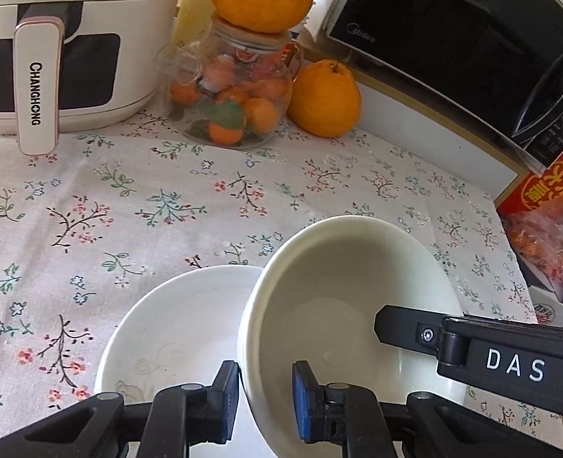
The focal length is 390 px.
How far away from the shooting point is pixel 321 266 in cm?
16.4

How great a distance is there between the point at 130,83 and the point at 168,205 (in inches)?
5.27

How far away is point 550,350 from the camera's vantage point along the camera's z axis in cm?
7.9

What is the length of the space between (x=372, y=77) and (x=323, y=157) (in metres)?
0.186

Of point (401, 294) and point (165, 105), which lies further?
point (165, 105)

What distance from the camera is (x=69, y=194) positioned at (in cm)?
28.7

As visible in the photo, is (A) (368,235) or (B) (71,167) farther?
(B) (71,167)

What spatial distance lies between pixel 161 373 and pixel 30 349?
0.091m

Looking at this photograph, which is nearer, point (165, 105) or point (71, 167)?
point (71, 167)

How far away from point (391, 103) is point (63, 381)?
0.566 metres

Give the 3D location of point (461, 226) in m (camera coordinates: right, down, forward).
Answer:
(0.262, -0.010, 0.518)

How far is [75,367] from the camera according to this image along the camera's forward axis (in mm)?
203

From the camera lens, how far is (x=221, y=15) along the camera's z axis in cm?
32.0

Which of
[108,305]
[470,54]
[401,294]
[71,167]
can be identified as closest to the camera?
[401,294]

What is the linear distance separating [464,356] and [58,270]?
257 mm

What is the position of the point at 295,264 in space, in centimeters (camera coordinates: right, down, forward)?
(0.5, 1.4, 14.9)

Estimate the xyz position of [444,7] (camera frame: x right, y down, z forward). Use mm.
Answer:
(216, -302, 417)

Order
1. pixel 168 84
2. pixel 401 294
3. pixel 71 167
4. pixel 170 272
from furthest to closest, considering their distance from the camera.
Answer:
pixel 168 84 > pixel 71 167 > pixel 170 272 > pixel 401 294

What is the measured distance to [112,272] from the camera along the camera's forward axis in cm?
25.6

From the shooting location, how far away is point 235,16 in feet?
1.019

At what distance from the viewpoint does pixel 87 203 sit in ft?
0.946

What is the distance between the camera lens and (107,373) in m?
0.174

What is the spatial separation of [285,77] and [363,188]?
16.4 centimetres
